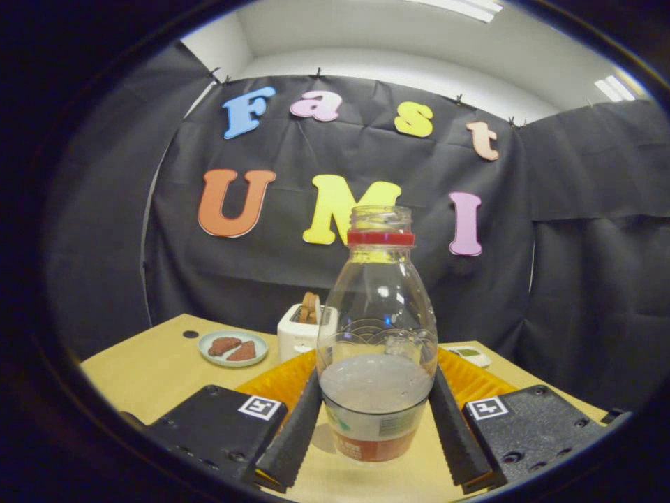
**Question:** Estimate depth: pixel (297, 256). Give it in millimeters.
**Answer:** Around 773 millimeters.

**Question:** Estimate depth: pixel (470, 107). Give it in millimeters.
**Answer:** Around 870 millimeters.

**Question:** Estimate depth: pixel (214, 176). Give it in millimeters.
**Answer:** Around 796 millimeters.

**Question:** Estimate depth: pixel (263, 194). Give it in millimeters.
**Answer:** Around 793 millimeters.

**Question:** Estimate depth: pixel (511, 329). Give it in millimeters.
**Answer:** Around 793 millimeters.

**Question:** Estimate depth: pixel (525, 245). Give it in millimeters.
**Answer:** Around 814 millimeters.

